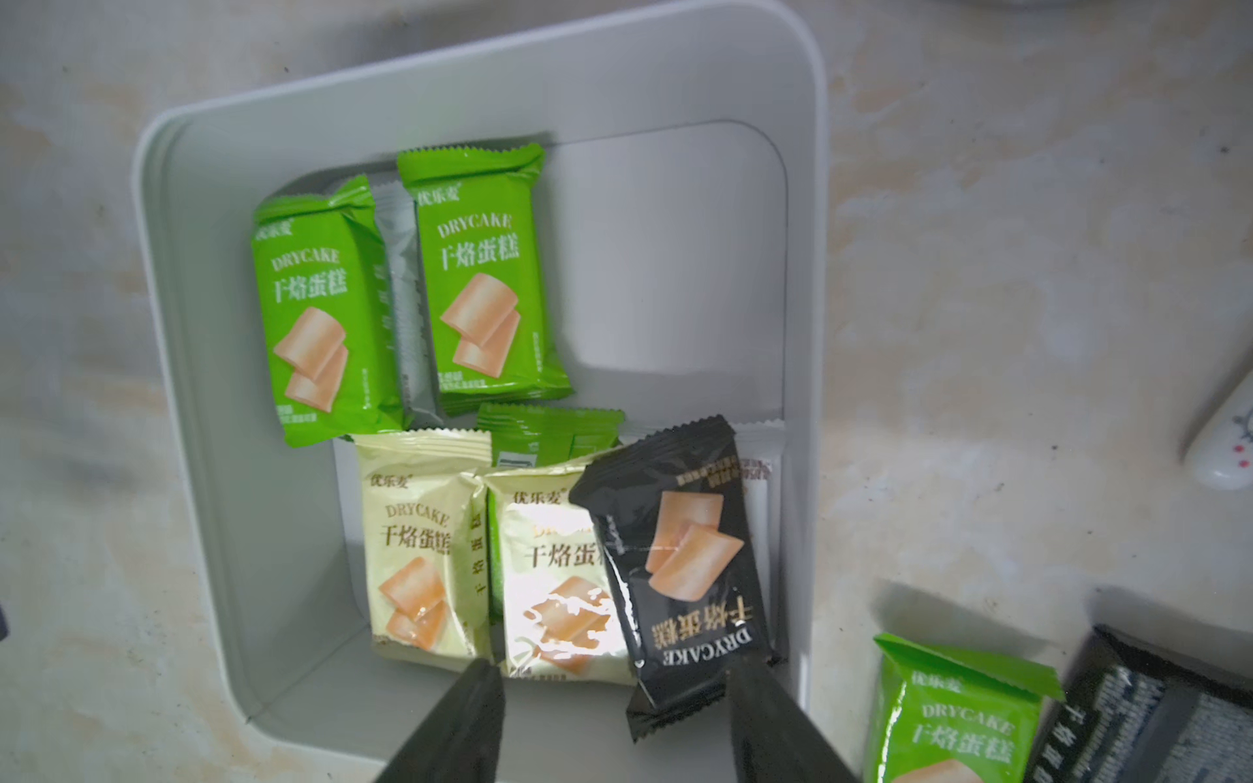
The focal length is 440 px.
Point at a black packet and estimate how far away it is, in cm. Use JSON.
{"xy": [686, 541], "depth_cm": 12.8}
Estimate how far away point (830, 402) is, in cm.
14.8
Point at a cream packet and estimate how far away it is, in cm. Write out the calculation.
Position in the image: (563, 575)
Edges: (535, 468), (570, 680)
Span in pixels = √((570 - 535)² + (680 - 468)²) = 215 px
True span ≈ 6.8 cm
Depth = focal length · true span / span in pixels = 440 · 6.8 / 215 = 13.9 cm
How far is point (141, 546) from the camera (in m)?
0.234
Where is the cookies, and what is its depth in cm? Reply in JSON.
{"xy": [474, 271], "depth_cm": 14.4}
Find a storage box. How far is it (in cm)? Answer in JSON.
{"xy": [196, 408], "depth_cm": 13.8}
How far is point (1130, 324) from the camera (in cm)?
12.8
